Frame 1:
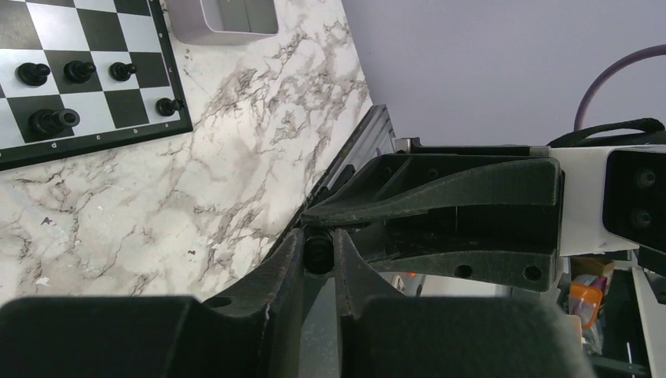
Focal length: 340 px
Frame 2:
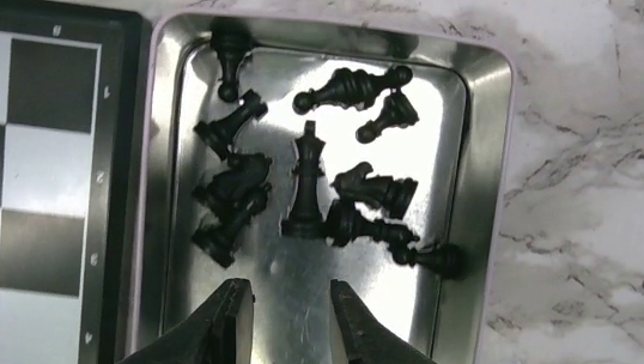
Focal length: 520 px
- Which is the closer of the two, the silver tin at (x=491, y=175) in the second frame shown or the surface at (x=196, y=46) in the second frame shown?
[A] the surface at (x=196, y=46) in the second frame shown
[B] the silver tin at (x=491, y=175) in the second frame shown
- [B]
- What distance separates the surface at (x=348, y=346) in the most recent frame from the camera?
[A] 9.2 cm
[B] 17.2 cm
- [A]
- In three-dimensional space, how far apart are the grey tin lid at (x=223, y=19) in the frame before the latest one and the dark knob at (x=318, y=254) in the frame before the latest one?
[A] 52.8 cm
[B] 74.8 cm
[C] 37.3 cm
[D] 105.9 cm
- [C]
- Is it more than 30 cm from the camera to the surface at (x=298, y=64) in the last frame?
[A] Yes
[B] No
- [B]
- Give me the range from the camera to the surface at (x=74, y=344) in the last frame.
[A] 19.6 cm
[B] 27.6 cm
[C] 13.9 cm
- [A]
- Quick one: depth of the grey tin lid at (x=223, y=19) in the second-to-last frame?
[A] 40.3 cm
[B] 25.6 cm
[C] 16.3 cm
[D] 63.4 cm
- [A]
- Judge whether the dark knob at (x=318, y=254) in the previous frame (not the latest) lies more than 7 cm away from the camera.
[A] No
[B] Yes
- [B]
